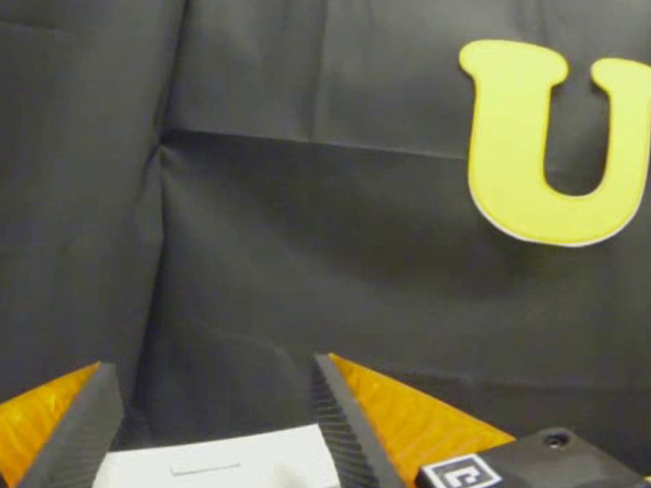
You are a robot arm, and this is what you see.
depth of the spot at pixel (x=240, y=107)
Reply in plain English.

The depth of the spot at pixel (x=240, y=107) is 73.2 cm.

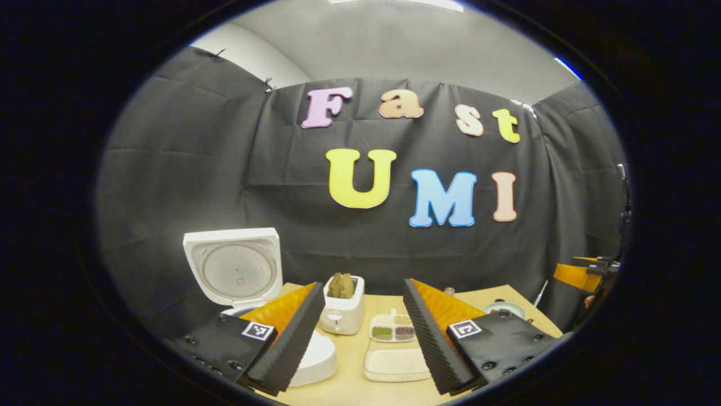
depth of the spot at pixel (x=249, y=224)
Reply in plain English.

The depth of the spot at pixel (x=249, y=224) is 93.7 cm.

